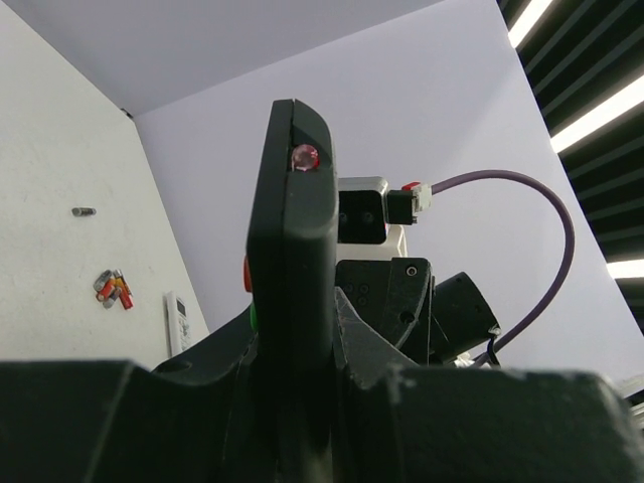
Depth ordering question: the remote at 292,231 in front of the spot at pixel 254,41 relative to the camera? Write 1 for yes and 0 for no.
1

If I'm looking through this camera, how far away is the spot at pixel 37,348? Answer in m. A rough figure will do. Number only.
0.35

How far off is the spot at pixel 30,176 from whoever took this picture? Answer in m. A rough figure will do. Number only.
0.44

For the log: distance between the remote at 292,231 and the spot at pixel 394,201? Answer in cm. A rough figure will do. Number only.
21

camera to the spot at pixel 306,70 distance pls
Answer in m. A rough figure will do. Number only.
0.94

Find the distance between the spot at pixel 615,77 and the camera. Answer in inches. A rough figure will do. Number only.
86

